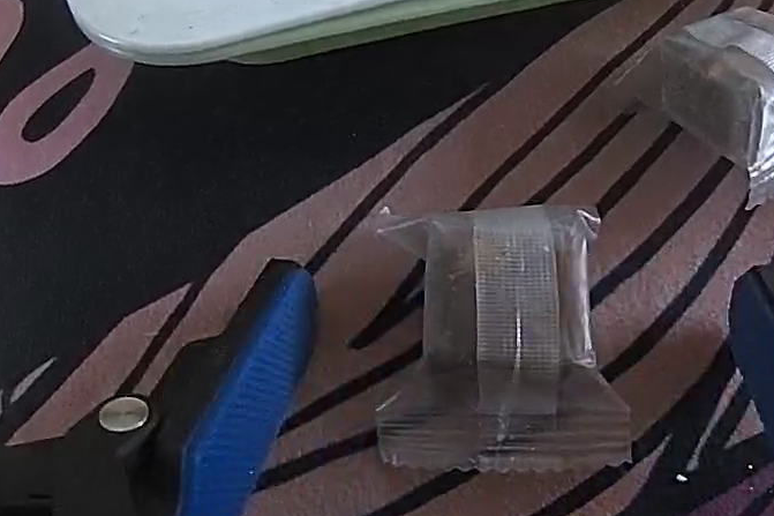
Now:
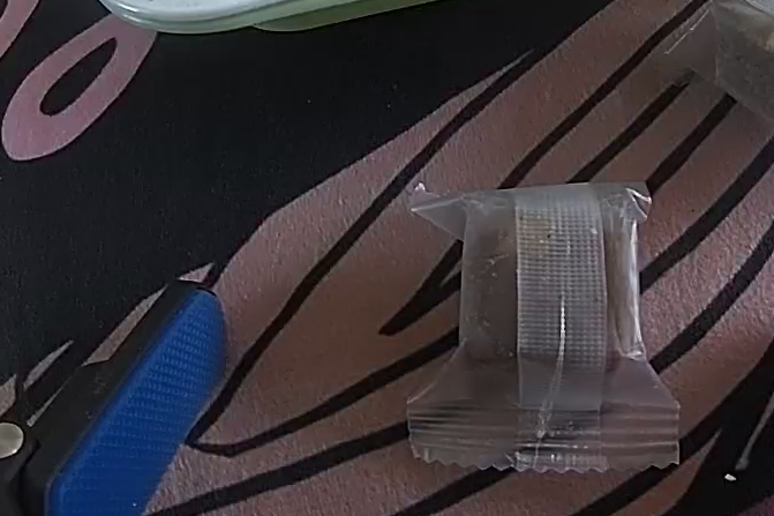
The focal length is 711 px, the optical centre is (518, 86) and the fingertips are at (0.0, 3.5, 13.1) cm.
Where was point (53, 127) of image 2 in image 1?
[34, 153]
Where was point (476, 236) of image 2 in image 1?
[437, 254]
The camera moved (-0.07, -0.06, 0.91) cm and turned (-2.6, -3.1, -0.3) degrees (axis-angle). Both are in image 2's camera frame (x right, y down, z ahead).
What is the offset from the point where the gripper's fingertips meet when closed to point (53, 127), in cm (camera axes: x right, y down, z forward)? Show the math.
Same point in image 1: (34, 153)
Lens distortion: too large to triangulate
Estimated depth ~ 13.4 cm
Right of the camera ~ -10.4 cm
Down from the camera ~ 0.9 cm
From the fingertips = (right, down, depth) - fingertips = (-10.4, 0.9, 13.4) - (0.0, 3.5, 13.1) = (-10.4, -2.6, 0.3) cm
Would the fingertips close on that exact spot? no
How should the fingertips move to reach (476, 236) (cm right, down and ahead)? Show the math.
Same point in image 1: (437, 254)
Lens distortion: too large to triangulate
Estimated depth ~ 11.0 cm
Right of the camera = (x - centre x) * depth / focal length = (476 - 518) * 11.0 / 711 = -0.6 cm
Down from the camera = (y - centre y) * depth / focal length = (236 - 86) * 11.0 / 711 = 2.3 cm
From the fingertips = (right, down, depth) - fingertips = (-0.6, 2.3, 11.0) - (0.0, 3.5, 13.1) = (-0.6, -1.2, -2.1) cm
Would the fingertips close on that exact spot? maybe
